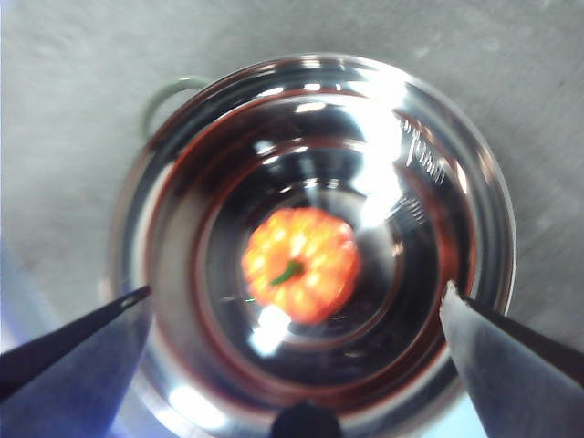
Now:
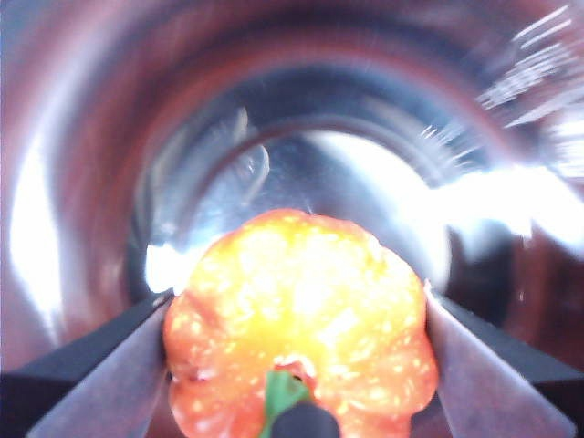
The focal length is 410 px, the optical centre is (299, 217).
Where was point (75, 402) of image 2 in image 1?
on the gripper
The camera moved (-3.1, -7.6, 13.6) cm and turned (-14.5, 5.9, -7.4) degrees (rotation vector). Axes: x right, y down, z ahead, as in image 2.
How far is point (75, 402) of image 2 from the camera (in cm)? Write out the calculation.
In image 1: it moves with the camera, so can't triangulate
Depth ≈ 5.3 cm
